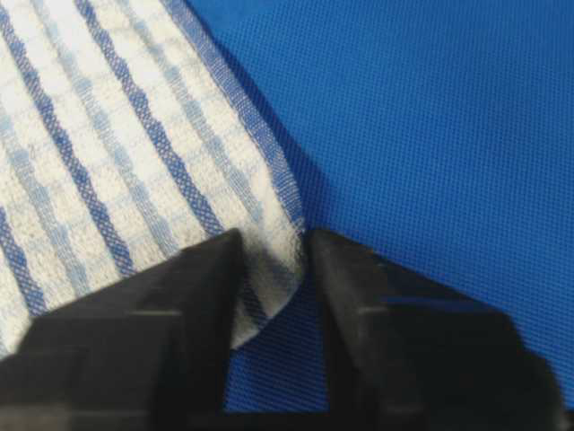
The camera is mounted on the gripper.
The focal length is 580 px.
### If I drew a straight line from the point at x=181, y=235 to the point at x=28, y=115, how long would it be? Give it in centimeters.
approximately 6.1 centimeters

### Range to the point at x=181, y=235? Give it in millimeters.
approximately 171 millimeters

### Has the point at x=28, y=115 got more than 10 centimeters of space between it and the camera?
yes

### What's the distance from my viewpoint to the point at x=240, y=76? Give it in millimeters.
approximately 179 millimeters

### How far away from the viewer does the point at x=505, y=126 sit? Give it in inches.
approximately 6.9 inches

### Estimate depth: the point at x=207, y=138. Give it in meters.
approximately 0.177 meters

